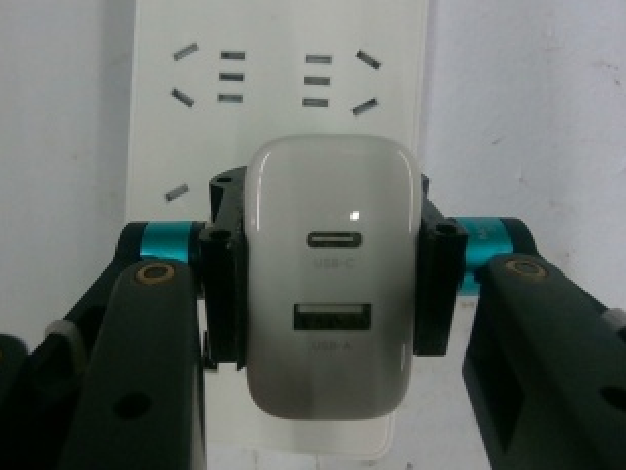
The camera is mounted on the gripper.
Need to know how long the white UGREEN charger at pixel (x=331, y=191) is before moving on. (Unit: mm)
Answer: 61 mm.
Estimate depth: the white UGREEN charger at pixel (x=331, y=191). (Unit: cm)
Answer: 9.2 cm.
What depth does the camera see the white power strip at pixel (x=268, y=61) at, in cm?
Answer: 12.9 cm.
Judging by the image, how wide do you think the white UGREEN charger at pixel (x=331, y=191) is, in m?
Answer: 0.034 m.
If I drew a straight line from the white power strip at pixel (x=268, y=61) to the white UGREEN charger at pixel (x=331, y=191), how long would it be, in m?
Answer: 0.057 m.
